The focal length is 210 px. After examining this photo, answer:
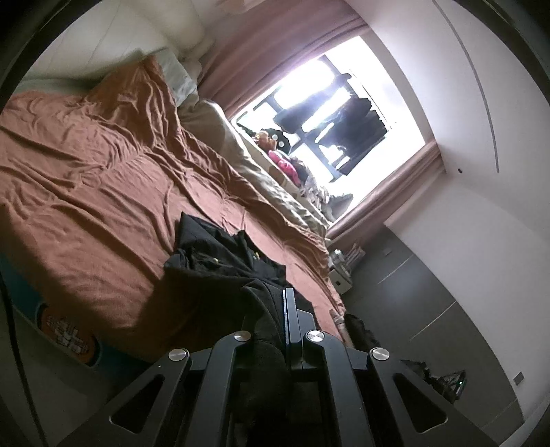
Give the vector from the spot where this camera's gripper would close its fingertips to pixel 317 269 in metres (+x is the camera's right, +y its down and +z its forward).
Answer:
(0.233, 0.154, 1.100)

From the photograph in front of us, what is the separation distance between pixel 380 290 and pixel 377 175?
136.9cm

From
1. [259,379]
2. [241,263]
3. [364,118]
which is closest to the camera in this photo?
[259,379]

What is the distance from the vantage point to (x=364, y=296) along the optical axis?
6.411 feet

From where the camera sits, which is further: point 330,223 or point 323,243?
point 330,223

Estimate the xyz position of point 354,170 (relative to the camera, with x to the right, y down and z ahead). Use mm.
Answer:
(979, -855, 2478)

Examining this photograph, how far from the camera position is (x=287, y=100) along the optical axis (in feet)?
7.12

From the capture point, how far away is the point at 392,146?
2.33 meters

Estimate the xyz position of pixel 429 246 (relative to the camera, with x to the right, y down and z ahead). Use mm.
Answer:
(1505, 84, 1705)

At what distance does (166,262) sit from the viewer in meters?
0.36

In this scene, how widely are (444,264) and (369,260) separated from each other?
2.862ft

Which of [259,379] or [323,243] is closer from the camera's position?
[259,379]

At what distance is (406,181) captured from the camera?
6.497 feet

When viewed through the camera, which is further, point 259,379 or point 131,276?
point 131,276

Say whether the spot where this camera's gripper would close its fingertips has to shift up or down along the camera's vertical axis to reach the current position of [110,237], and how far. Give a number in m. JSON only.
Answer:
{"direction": "up", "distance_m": 0.035}

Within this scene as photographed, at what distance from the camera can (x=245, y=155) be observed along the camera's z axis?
4.408 ft

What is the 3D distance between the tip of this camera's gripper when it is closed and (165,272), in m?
0.31

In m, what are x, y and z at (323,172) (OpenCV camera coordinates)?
(0.606, -0.863, 2.659)

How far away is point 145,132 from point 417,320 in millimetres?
2169

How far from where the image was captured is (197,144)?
3.060 feet

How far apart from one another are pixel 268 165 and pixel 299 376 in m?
1.95

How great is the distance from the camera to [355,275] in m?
2.20

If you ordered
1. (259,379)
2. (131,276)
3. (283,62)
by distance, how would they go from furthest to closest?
(283,62) → (131,276) → (259,379)

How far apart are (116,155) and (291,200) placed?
48.44 inches

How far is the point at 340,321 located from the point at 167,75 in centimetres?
150.6

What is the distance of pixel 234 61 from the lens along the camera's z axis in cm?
124.0

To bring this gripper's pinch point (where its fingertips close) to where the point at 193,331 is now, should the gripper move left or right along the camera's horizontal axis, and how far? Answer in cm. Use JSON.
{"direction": "left", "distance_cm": 14.2}
